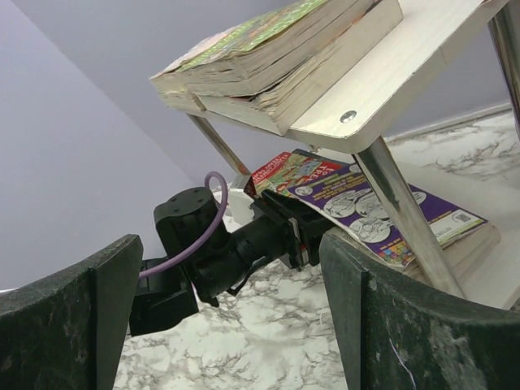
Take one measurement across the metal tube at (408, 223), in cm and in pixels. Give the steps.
True size ≈ 2.1 cm
Edge pixels: (399, 229), (423, 216)
Size in pixels = √((423 − 399)² + (229 − 216)²) = 27 px
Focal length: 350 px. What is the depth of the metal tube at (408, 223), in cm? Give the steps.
Depth = focal length × true size / size in pixels = 350 × 2.1 / 27 = 27.2 cm
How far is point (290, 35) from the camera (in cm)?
25.9
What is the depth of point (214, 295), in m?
0.41
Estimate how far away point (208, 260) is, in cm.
39.7
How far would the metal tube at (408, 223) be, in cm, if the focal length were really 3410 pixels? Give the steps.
Depth = focal length × true size / size in pixels = 3410 × 2.1 / 27 = 265.2 cm
